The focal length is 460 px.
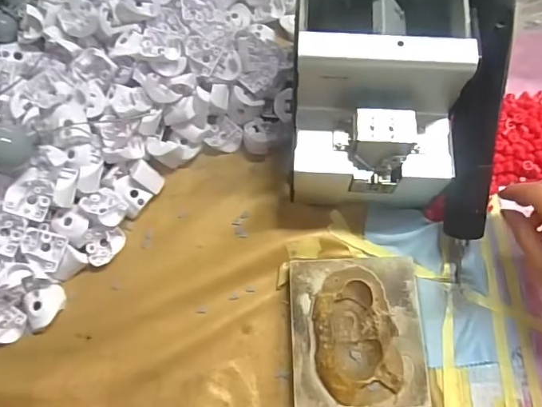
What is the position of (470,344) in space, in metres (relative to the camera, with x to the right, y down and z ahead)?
(0.167, 0.117, 0.377)

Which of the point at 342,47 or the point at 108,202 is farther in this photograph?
the point at 108,202

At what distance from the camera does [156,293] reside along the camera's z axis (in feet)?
1.32

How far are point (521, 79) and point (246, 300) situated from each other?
0.37 metres

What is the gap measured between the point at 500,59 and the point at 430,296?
20.1 centimetres

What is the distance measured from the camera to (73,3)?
437 mm

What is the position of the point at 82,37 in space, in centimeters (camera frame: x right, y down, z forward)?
(-17.1, -15.1, 42.7)

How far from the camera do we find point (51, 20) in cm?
42.0

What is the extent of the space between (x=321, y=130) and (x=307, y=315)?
147 millimetres

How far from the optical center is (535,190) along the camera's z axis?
34.3 cm

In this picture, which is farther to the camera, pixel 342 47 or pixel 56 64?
pixel 56 64

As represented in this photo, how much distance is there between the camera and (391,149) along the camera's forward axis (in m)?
0.34

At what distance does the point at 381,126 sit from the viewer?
334mm

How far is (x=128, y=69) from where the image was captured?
16.61 inches

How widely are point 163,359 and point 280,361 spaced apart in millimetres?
95

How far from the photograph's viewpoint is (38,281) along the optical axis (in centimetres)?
38.4

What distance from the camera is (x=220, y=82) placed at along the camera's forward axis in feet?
1.39

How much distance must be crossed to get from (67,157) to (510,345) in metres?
0.41

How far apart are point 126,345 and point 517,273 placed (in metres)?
0.34

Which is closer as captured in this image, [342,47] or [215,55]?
[342,47]

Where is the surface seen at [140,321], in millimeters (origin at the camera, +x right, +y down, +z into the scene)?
(-108, 98, 394)
